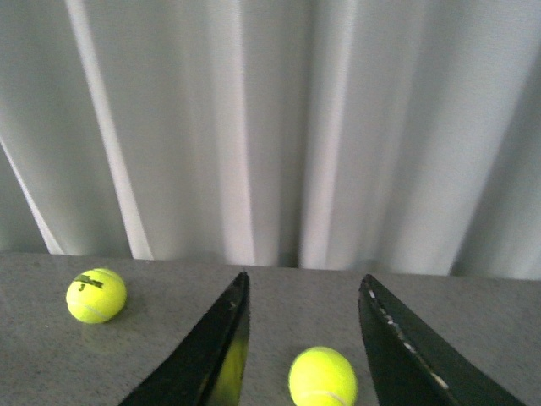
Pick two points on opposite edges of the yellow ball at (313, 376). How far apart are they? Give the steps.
Physical span ≈ 6.6 cm
Edges: (288, 376), (355, 376)
Span in the image = 355 - 288 = 67 px
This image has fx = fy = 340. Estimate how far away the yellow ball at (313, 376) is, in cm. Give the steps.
Distance = focal length * physical span / span in the image = 340 * 6.6 / 67 = 33.5 cm
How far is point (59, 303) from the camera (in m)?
0.47
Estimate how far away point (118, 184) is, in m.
0.47
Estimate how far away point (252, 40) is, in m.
0.35
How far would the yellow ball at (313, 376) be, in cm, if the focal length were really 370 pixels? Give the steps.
Distance = focal length * physical span / span in the image = 370 * 6.6 / 67 = 36.4 cm
